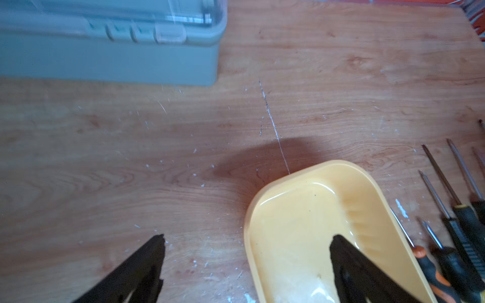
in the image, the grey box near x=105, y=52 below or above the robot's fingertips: Above.
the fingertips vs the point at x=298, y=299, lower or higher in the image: Higher.
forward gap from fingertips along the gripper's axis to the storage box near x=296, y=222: 101 mm.
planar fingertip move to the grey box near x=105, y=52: 155 mm left / 91 mm up.
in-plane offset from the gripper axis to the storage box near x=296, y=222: 72 mm right / 102 mm down.
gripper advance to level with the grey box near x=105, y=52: 152 mm.
